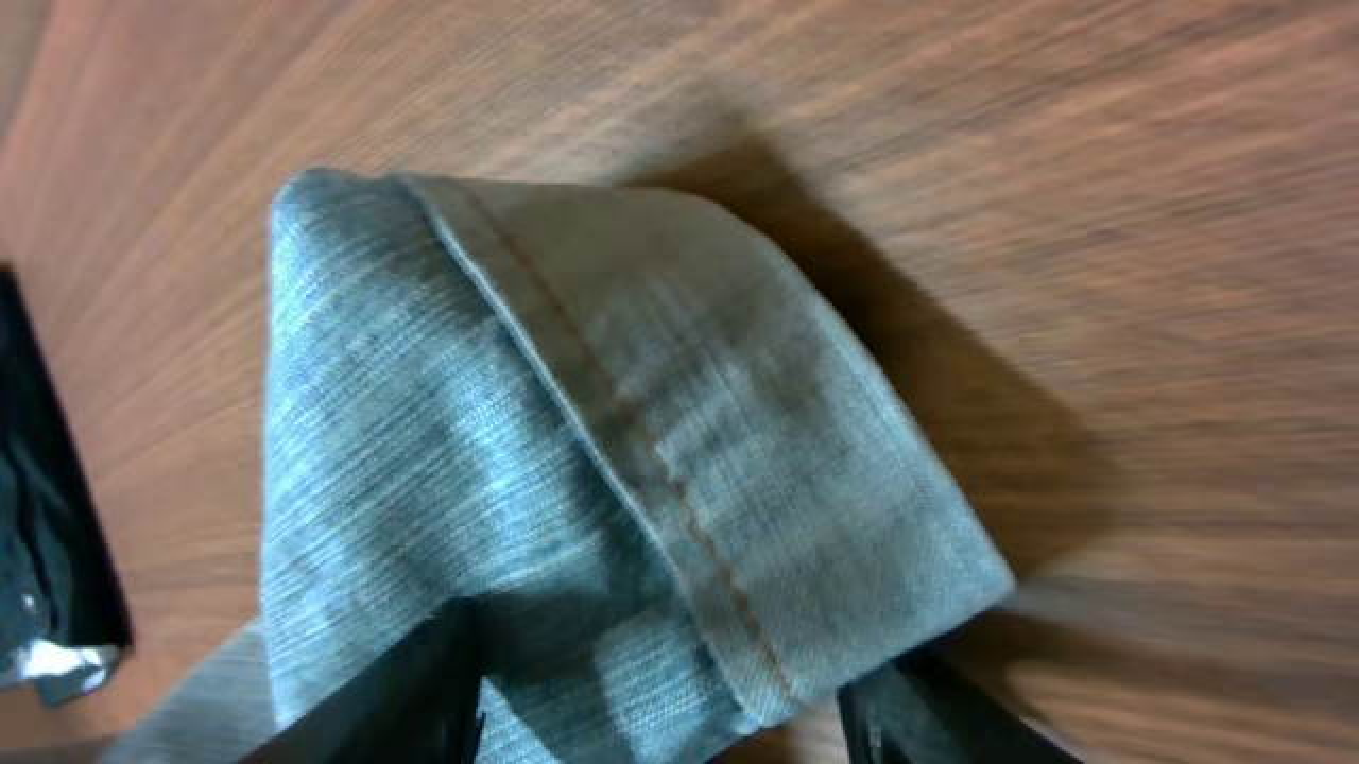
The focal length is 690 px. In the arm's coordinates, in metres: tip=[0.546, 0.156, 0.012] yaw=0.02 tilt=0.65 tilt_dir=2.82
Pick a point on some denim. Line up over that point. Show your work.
Denim: at (591, 436)
Where the gripper would land: (671, 632)
Offset right in the picture ~ 0.000 m
Offset up in the picture ~ 0.032 m
Picture right, in the arm's axes = (cos(yaw), sin(yaw)) = (cos(0.02), sin(0.02)) = (1.000, 0.020)
Picture up, in the arm's axes = (-sin(yaw), cos(yaw)) = (-0.020, 1.000)
Move = offset right * picture right + offset up * picture up = 0.000 * (1.000, 0.020) + 0.032 * (-0.020, 1.000) = (-0.001, 0.032) m
Goal = tip + move = (0.546, 0.156) + (-0.001, 0.032) = (0.545, 0.188) m
Distance to move = sqrt((-0.001)**2 + 0.032**2) = 0.032 m
Already lined up (within 0.02 m)? 0.032 >= 0.02, so no
